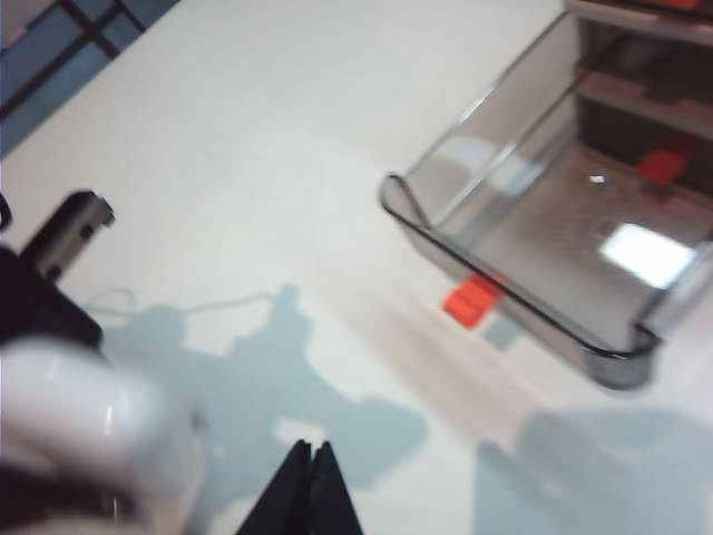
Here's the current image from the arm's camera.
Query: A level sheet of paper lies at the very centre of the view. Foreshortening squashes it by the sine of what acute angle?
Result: 50°.
